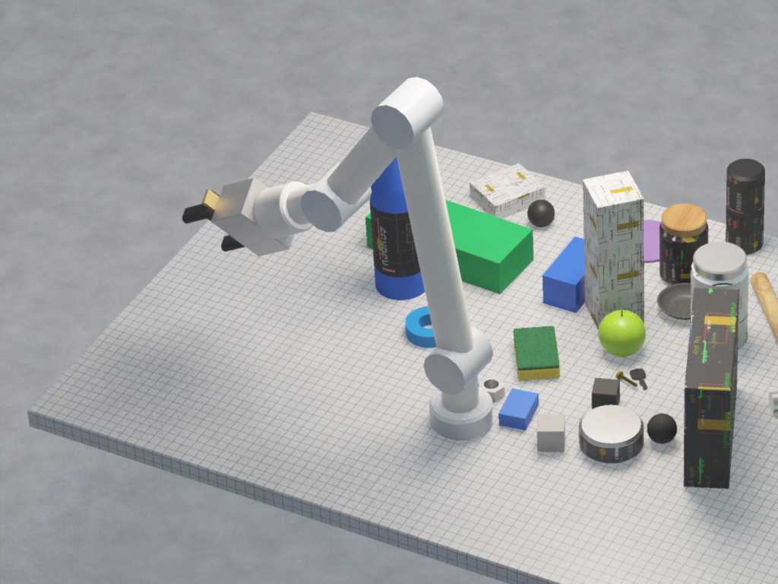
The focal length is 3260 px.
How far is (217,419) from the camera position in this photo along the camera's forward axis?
14.290ft

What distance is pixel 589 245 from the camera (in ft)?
14.481

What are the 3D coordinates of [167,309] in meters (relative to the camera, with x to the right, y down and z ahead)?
(-0.309, 0.025, 4.549)

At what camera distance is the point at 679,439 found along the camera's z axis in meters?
4.275

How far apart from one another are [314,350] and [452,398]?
27.1 cm

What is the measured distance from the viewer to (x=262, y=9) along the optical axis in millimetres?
6697

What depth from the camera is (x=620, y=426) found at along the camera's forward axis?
4.247m

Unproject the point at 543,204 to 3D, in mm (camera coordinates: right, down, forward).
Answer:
(220, -124, 4634)

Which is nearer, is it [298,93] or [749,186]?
[749,186]

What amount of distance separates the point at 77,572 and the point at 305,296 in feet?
3.331

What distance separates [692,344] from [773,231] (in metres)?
1.881

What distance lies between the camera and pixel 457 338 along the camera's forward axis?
165.94 inches

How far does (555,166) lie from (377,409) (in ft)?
6.318

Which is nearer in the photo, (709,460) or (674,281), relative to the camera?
(709,460)

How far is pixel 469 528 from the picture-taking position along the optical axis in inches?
163.74

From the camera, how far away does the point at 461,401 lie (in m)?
4.272

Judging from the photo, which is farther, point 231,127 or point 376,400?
point 231,127
